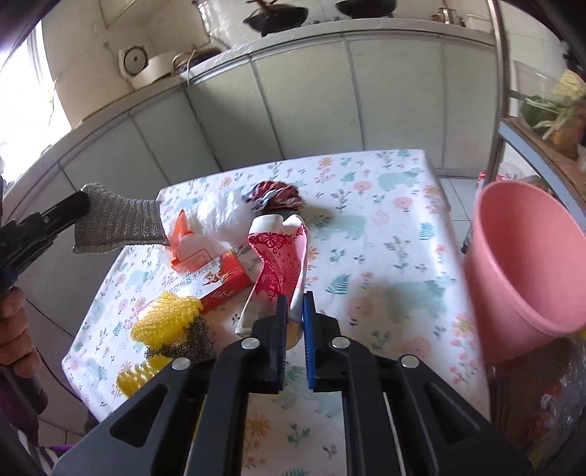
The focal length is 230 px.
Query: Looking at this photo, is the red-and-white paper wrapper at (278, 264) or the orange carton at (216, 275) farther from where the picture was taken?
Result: the orange carton
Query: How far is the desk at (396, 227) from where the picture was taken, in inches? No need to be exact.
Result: 9 in
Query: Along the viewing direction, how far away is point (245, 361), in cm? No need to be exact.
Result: 7 cm
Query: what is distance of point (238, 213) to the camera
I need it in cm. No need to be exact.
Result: 23 cm
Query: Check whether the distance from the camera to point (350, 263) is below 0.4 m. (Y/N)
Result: Y
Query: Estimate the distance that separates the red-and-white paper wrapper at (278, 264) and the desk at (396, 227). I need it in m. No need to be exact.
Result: 0.15 m
